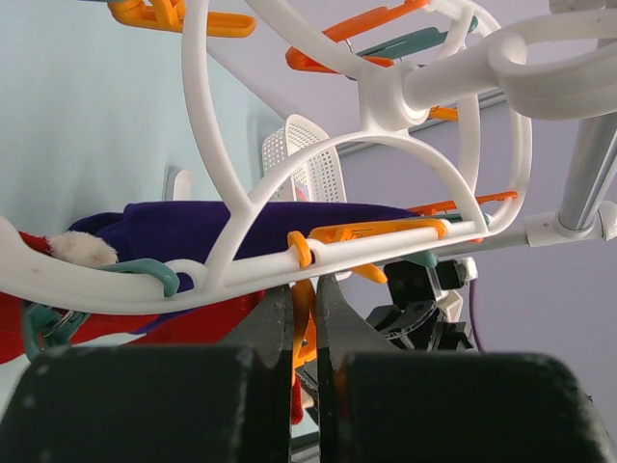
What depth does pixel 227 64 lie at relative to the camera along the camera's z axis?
2.436ft

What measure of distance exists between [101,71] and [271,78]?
1.296ft

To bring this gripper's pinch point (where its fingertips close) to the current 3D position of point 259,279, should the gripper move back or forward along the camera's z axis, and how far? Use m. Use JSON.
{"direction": "back", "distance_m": 0.046}

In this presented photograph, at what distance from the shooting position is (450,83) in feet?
0.355

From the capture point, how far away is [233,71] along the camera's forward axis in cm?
76.4

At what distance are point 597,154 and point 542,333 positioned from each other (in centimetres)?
70.7

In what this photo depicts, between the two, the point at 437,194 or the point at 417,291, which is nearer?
the point at 417,291

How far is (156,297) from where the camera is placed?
9.2 cm

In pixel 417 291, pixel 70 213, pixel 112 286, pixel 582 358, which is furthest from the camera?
pixel 582 358

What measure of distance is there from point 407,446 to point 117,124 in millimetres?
542

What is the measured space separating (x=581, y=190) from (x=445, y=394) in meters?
0.229

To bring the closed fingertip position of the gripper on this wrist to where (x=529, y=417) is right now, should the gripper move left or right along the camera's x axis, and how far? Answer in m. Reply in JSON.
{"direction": "right", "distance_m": 0.020}

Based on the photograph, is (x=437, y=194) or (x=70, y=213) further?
(x=437, y=194)

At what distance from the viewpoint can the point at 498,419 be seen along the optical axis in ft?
0.095

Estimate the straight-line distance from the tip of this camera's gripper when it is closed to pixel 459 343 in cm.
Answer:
16.8

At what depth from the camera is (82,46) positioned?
17.95 inches

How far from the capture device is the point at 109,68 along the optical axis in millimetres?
486

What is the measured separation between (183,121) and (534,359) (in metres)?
0.634

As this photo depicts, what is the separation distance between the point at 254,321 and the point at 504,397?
0.069 metres

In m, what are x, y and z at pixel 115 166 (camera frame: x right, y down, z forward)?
(-0.232, -0.093, 0.473)

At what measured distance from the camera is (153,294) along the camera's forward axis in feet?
0.302

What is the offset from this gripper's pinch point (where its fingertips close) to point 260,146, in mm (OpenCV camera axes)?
(-81, -218, 647)

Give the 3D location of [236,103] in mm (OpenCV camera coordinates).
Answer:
(-125, -273, 744)

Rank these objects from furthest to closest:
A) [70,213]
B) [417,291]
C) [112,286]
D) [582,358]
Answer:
[582,358] → [70,213] → [417,291] → [112,286]

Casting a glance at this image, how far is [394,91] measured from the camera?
0.377ft

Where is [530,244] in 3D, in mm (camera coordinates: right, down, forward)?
(188, 4, 295)
